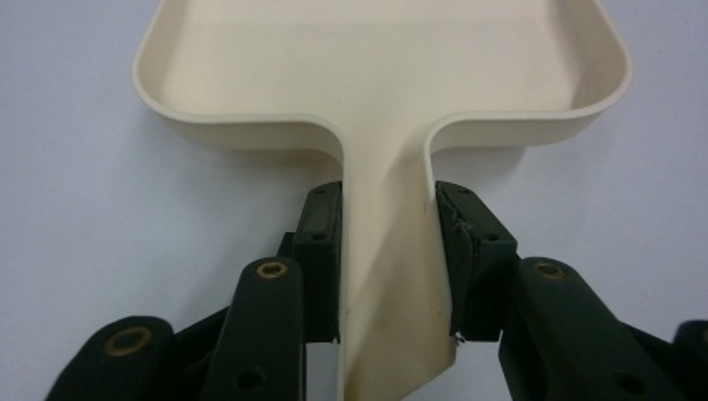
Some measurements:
Prompt: Am I right that the surface at (x=259, y=27) is closer to the camera than the surface at (x=363, y=274), or not? Yes or no?
Response: no

Prompt: Length of the straight line joining the surface at (x=378, y=288) and the surface at (x=259, y=27)?
Response: 5.0 in

Prompt: Now find how far the surface at (x=576, y=154) is from the surface at (x=616, y=231).
Response: 1.5 in

Prompt: In this image, is the surface at (x=576, y=154) over 10 in away from the camera? Yes or no?
Response: no

Prompt: Tell which is farther away: the surface at (x=378, y=288) or the surface at (x=616, y=231).
Response: the surface at (x=616, y=231)

Prompt: What depth does the camera see the surface at (x=25, y=281) at?
Response: 5.7 in

Prompt: What distance separates the surface at (x=697, y=234) from the camera?
Response: 6.0 in

Prompt: what's the real distance the surface at (x=697, y=234) to the surface at (x=25, y=281)
Response: 11.0 in

